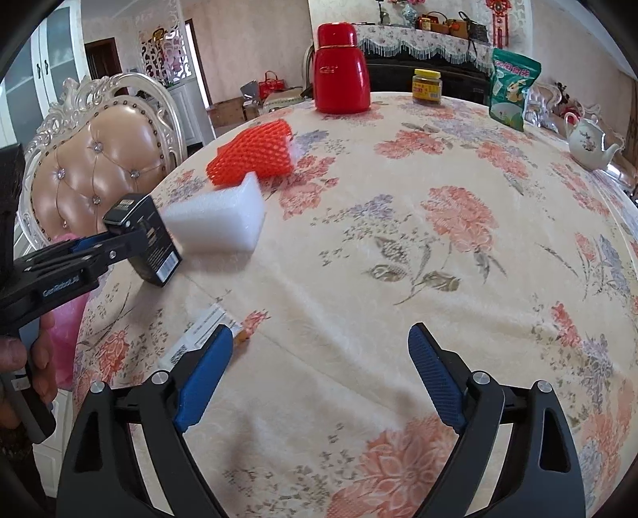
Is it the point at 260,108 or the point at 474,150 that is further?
the point at 260,108

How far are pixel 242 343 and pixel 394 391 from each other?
107 millimetres

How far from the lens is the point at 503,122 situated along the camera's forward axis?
46.7cm

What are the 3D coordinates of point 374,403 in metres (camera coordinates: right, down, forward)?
(0.032, 0.083, 0.127)

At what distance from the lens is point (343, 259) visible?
0.20 meters

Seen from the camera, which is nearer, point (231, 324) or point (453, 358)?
point (453, 358)

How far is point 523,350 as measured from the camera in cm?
12.8

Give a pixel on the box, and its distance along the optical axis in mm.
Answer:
[157,255], 192 mm

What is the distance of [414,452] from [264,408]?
0.311ft

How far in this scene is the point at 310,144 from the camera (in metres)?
0.38

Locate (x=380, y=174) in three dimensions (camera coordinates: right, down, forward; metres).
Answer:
(0.076, -0.114, 0.293)

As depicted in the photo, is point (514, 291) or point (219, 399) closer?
point (219, 399)

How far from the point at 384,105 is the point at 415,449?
0.69 metres

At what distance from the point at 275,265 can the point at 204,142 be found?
3.31 meters

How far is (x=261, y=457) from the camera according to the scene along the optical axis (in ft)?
0.36

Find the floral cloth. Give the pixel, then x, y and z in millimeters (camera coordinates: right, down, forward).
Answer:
(399, 259), at (66, -3, 198)

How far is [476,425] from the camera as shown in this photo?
48mm

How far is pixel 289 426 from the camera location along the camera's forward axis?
12.2cm

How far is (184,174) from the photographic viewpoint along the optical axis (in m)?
0.38
